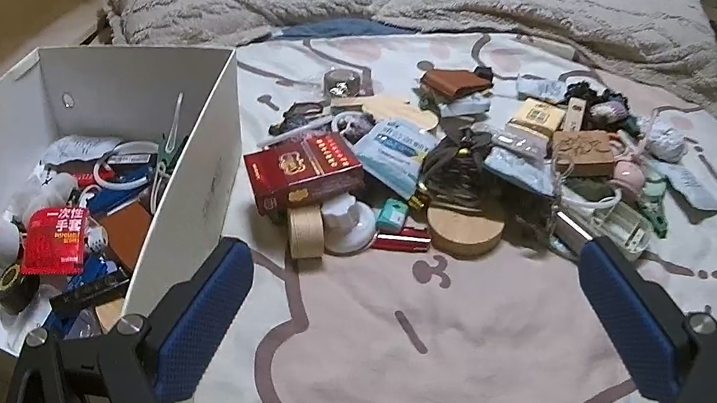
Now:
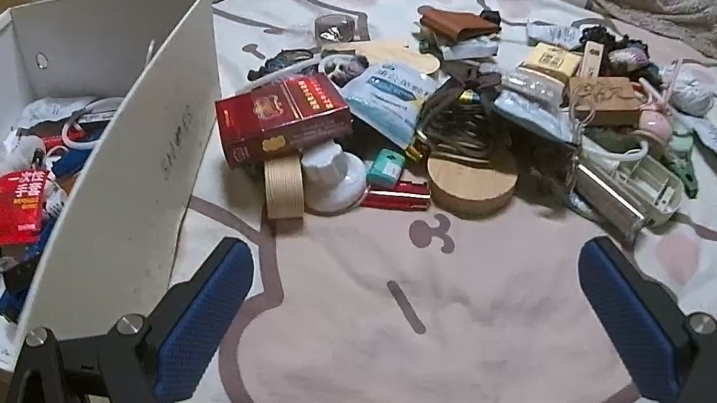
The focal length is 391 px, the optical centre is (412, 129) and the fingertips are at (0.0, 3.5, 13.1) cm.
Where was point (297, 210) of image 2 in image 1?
[317, 251]
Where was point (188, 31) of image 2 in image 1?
[220, 93]
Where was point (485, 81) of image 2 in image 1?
[477, 141]
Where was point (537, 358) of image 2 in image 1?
[521, 373]
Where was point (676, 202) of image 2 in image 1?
[645, 242]
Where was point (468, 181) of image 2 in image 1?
[462, 227]
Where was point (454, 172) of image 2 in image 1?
[451, 219]
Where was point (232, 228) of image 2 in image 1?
[260, 265]
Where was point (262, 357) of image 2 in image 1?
[291, 374]
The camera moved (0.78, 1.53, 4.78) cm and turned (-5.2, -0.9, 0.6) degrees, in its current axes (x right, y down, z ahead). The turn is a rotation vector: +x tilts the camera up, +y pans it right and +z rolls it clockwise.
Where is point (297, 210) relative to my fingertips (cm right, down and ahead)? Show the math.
Match in image 1: (317, 251)
Lens distortion: small
With the camera's turn undone = (317, 251) rotated by (5.2, 0.9, -0.6) degrees = (327, 214)
Disparity in x = 327 − 297 = 30 px
Pixels from centre = 327 − 412 = -85 px
Depth = (focal length × move right − pixels from centre × move ahead) / disparity = (391 × 0.78 − (-85) × 4.78) / 30 = (304.98 − (-406.3)) / 30 = 711.28 / 30 = 23.7 cm
Right of the camera ≈ -7.3 cm
Down from the camera ≈ 5.1 cm
Offset = (right, down, depth) − fingertips = (-7.3, 5.1, 23.7) − (0.0, 3.5, 13.1) = (-7.3, 1.6, 10.6) cm
Would closing now pinch that exact spot? no
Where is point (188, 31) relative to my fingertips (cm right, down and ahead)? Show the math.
Match in image 1: (220, 93)
Lens distortion: too large to triangulate
Depth by eye ≈ 23.4 cm
Right of the camera ≈ -15.6 cm
Down from the camera ≈ -6.8 cm
Offset = (right, down, depth) − fingertips = (-15.6, -6.8, 23.4) − (0.0, 3.5, 13.1) = (-15.6, -10.3, 10.3) cm
Would closing now pinch that exact spot? no
